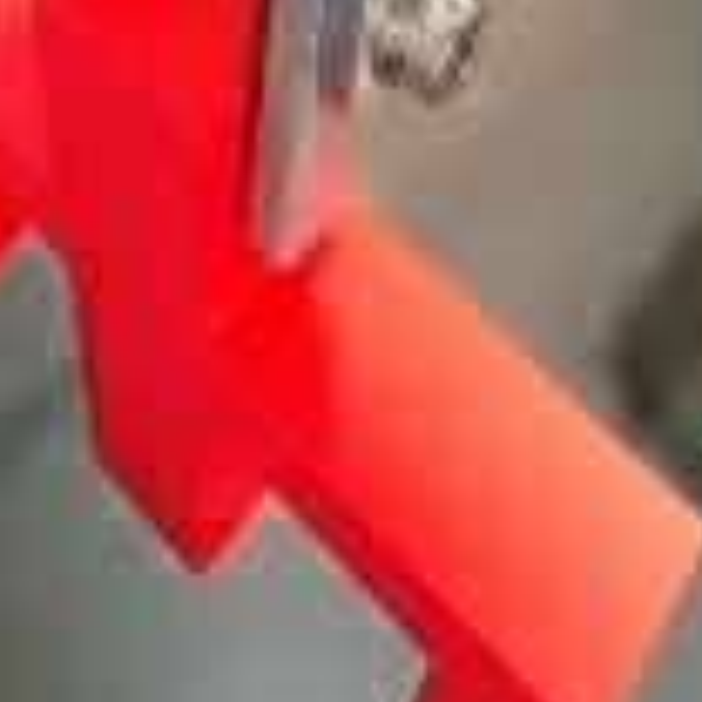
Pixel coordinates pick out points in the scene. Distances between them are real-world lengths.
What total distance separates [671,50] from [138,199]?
0.469 meters

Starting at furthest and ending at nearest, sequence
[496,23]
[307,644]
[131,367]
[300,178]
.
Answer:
1. [496,23]
2. [307,644]
3. [131,367]
4. [300,178]

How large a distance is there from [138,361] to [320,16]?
0.243 feet

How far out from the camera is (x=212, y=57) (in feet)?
0.439

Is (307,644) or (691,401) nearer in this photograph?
(307,644)

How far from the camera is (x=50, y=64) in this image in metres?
0.142

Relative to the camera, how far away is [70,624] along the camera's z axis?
392 mm

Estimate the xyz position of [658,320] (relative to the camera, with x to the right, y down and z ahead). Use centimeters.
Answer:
(12.0, -1.0, 45.5)

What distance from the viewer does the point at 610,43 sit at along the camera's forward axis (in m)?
0.561

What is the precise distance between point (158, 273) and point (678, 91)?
449 millimetres

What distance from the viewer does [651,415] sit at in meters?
0.466

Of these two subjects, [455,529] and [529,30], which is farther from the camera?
[529,30]

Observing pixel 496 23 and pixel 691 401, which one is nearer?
pixel 691 401

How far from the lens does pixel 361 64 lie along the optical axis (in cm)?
11.7

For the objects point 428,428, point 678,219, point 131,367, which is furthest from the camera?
point 678,219

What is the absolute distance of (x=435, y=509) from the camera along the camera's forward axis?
5.94 inches

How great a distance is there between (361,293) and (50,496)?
0.280 metres

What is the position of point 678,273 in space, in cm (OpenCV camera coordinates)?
(12.9, -2.4, 46.1)

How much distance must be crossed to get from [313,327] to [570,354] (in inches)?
13.08

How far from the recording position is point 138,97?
0.432 ft

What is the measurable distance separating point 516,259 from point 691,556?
348 millimetres

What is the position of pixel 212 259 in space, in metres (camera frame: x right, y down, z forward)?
(-0.019, -0.010, 0.147)

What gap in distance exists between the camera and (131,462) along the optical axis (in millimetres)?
206
